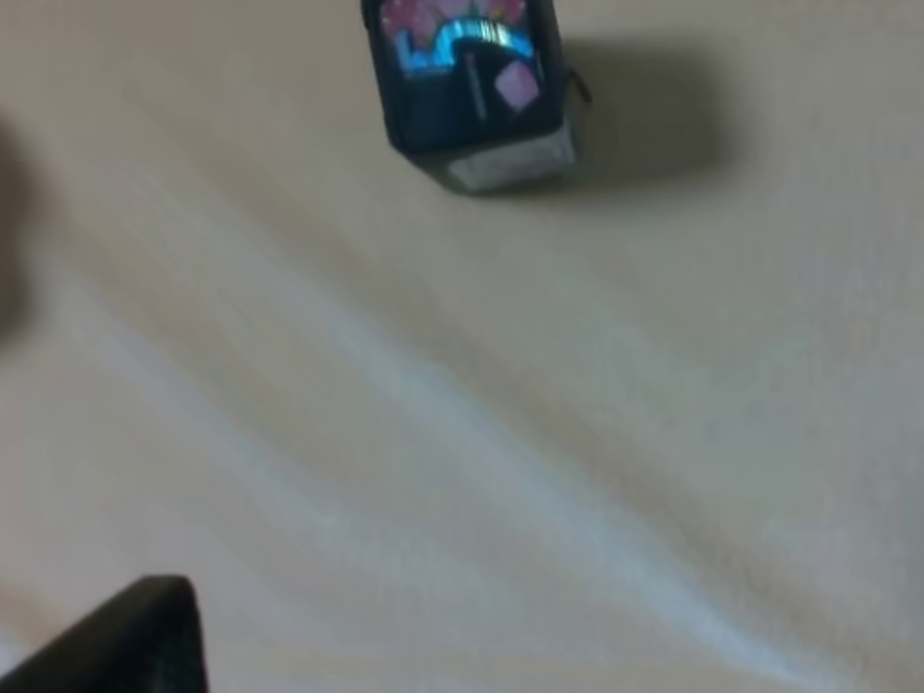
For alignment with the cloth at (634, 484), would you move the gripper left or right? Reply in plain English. In this image, the cloth at (634, 484) sits on the gripper's right.
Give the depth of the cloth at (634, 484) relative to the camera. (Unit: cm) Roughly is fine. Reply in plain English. From where the picture was taken, the cloth at (634, 484) is about 34 cm away.
